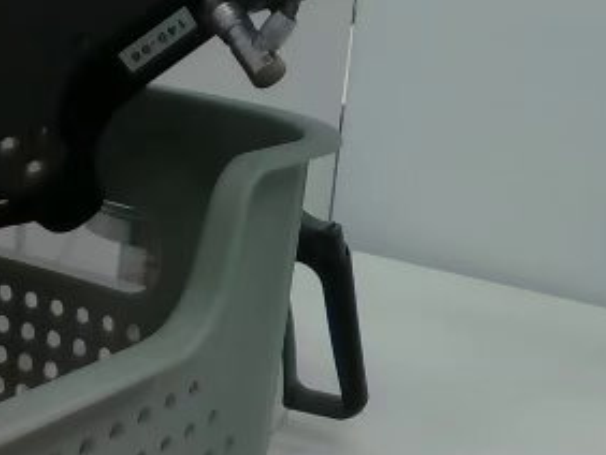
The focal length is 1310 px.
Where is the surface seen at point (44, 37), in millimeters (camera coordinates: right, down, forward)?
(-64, -47, 330)

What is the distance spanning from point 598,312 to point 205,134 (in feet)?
1.85

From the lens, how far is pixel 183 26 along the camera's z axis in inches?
13.24

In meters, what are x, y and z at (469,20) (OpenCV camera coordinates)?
(0.118, -0.148, 0.921)

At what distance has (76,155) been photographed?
33.5 centimetres

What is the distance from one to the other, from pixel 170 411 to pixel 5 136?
8.5cm

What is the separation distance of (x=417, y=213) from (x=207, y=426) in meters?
0.66

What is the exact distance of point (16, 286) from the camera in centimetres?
42.4

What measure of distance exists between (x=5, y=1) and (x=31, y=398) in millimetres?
126

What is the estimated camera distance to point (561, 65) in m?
0.90

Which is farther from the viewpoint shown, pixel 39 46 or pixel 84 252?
pixel 84 252

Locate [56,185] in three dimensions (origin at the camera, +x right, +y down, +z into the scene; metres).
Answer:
(-0.061, -0.011, 0.332)

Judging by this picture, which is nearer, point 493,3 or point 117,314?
point 117,314

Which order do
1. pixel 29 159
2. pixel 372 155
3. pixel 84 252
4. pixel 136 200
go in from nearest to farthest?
pixel 29 159, pixel 136 200, pixel 84 252, pixel 372 155

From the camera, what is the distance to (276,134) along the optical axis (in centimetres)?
36.0

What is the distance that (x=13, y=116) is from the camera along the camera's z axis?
0.33m

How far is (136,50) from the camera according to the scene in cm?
33.5

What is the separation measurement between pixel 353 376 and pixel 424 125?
380mm

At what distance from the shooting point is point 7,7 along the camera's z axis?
1.089 ft

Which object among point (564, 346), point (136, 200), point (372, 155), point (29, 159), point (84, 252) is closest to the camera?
point (29, 159)

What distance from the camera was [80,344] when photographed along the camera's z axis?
41.4 cm

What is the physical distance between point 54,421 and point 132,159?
0.534 feet

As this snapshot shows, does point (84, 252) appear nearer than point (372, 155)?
Yes
